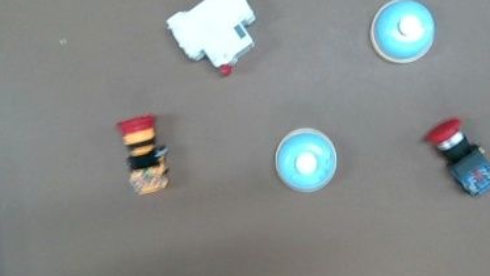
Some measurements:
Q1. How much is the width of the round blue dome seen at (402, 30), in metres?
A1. The round blue dome seen at (402, 30) measures 0.062 metres across.

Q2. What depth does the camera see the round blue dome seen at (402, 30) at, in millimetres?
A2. From the lens, the round blue dome seen at (402, 30) is about 498 millimetres away.

